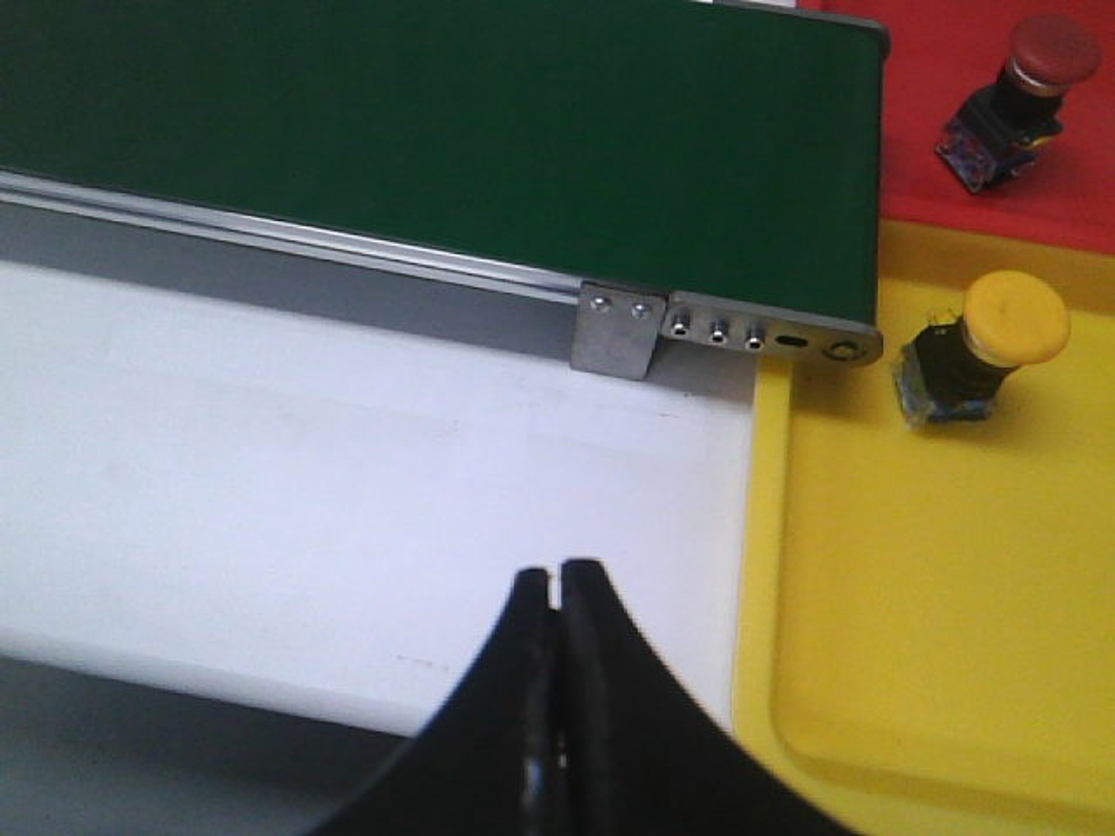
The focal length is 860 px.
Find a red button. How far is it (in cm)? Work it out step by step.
Location: (1054, 51)
Endpoints: (1011, 50), (1100, 50)
Size in pixels = 1100 - 1011 = 89 px
Physical size ≈ 3.7 cm
Depth = focal length · physical size / size in pixels = 860 · 3.7 / 89 = 35.8 cm
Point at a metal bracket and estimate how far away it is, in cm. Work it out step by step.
Location: (617, 321)
Endpoints: (577, 324), (655, 339)
Size in pixels = √((655 - 577)² + (339 - 324)²) = 79 px
Physical size ≈ 3.2 cm
Depth = focal length · physical size / size in pixels = 860 · 3.2 / 79 = 34.8 cm
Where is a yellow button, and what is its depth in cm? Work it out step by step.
Location: (1016, 317)
Endpoints: (964, 318), (1068, 318)
Size in pixels = 1068 - 964 = 104 px
Physical size ≈ 3.7 cm
Depth = focal length · physical size / size in pixels = 860 · 3.7 / 104 = 30.6 cm
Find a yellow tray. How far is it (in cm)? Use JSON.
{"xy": [927, 652], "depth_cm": 33.2}
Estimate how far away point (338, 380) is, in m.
0.373
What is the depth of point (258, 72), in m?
0.350
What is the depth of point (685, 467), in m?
0.362
